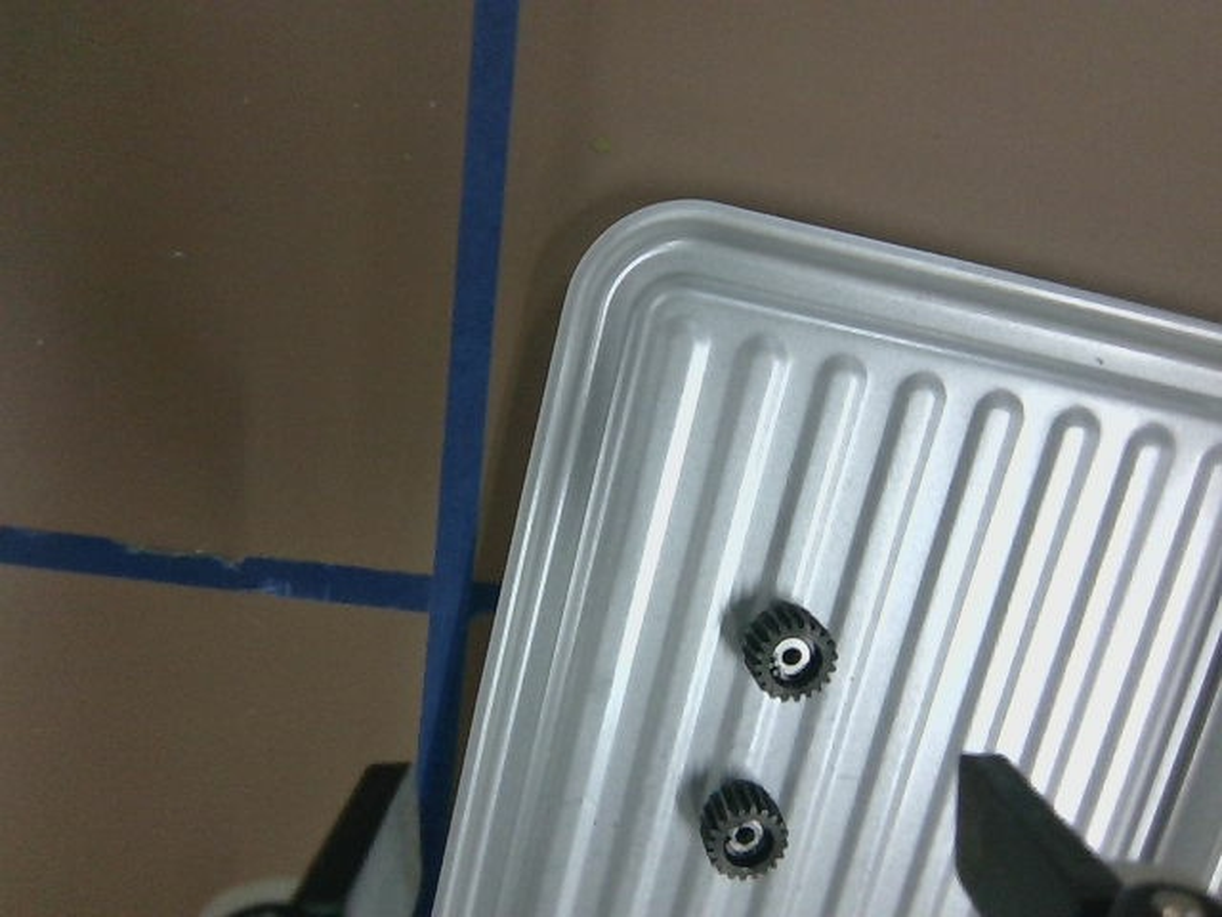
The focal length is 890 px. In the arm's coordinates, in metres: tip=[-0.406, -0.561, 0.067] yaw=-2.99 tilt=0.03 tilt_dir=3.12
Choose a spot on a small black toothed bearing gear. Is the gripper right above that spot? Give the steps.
Small black toothed bearing gear: at (787, 644)
Going straight down, the gripper lands at: (652, 652)
Offset right in the picture: about 0.032 m
Offset up in the picture: about 0.004 m
Picture right, in the arm's axes = (cos(yaw), sin(yaw)) = (cos(-2.99), sin(-2.99)) = (-0.989, -0.151)
Picture up, in the arm's axes = (-sin(yaw), cos(yaw)) = (0.151, -0.989)
Move = offset right * picture right + offset up * picture up = 0.032 * (-0.989, -0.151) + 0.004 * (0.151, -0.989) = (-0.031, -0.009) m
Goal = tip + move = (-0.406, -0.561) + (-0.031, -0.009) = (-0.437, -0.570) m
Length of the move = sqrt((-0.031)^2 + (-0.009)^2) = 0.032 m
Lined up (within 0.02 m)? 0.032 >= 0.02, so no
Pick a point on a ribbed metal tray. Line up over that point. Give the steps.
Ribbed metal tray: at (951, 457)
Going straight down, the gripper lands at: (652, 652)
Offset right in the picture: about 0.075 m
Offset up in the picture: about 0.049 m
Picture right, in the arm's axes = (cos(yaw), sin(yaw)) = (cos(-2.99), sin(-2.99)) = (-0.989, -0.151)
Picture up, in the arm's axes = (-sin(yaw), cos(yaw)) = (0.151, -0.989)
Move = offset right * picture right + offset up * picture up = 0.075 * (-0.989, -0.151) + 0.049 * (0.151, -0.989) = (-0.067, -0.060) m
Goal = tip + move = (-0.406, -0.561) + (-0.067, -0.060) = (-0.473, -0.621) m
Length of the move = sqrt((-0.067)^2 + (-0.060)^2) = 0.090 m
Already lined up (within 0.02 m)? 0.090 >= 0.02, so no
